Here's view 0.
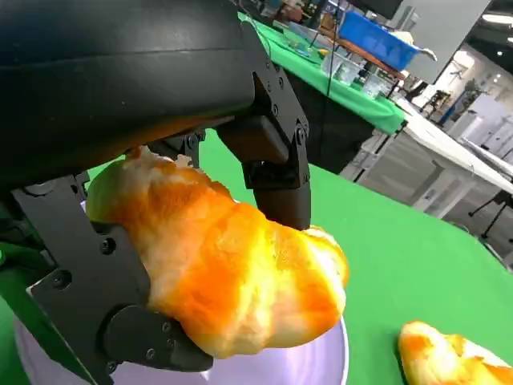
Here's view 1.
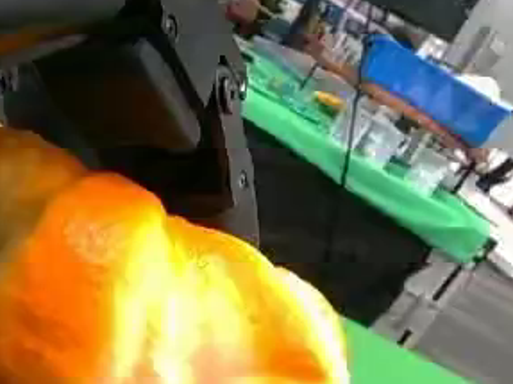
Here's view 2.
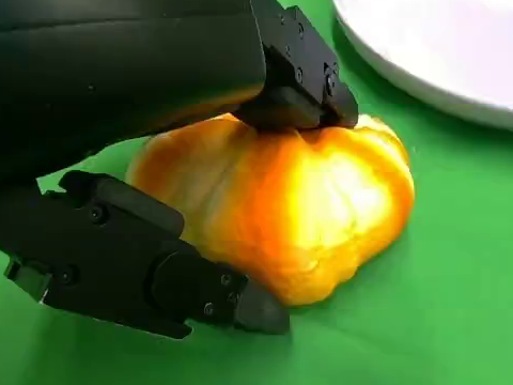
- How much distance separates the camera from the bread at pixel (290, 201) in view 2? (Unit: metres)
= 0.118
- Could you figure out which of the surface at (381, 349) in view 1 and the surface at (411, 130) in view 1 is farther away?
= surface at (411, 130) in view 1
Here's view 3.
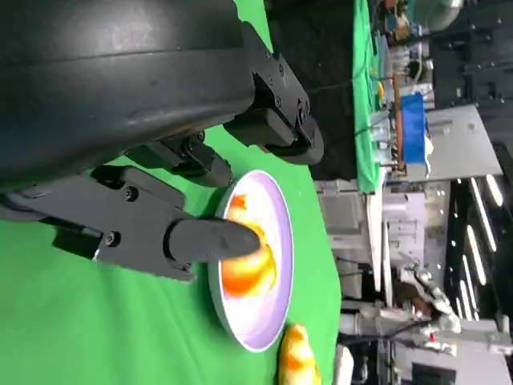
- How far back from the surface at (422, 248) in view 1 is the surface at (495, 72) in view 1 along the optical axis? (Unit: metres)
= 0.513
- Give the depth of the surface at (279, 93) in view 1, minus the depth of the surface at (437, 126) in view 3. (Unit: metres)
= -0.359
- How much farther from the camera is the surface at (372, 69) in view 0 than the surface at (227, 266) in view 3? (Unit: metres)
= 0.640
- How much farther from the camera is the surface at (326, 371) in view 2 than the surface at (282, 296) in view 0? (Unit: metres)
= 0.028
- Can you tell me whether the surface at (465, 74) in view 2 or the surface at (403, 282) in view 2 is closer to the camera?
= surface at (403, 282) in view 2
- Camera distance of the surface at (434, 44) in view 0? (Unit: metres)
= 1.176
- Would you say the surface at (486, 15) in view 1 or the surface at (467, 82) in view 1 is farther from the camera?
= surface at (486, 15) in view 1
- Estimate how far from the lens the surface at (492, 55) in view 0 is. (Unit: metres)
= 4.482
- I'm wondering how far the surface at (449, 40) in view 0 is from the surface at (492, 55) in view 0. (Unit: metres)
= 4.530
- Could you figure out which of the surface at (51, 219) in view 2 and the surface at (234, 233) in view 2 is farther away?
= surface at (234, 233) in view 2
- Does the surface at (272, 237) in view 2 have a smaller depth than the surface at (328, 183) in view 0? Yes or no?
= yes
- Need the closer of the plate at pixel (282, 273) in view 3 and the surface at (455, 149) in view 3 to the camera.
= plate at pixel (282, 273) in view 3
